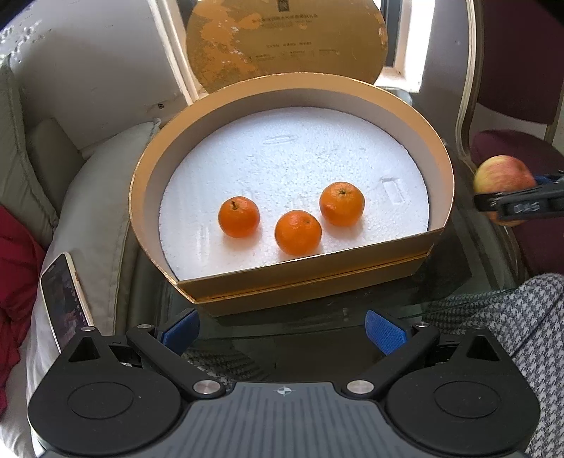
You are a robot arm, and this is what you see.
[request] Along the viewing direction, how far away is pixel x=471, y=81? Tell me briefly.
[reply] I'd say 33.2 centimeters.
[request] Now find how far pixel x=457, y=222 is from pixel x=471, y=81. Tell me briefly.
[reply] It's about 31.3 centimeters.
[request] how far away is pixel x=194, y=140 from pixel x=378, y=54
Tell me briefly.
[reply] I get 35.5 centimeters.
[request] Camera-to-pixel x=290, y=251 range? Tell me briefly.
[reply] Approximately 24.8 centimeters.
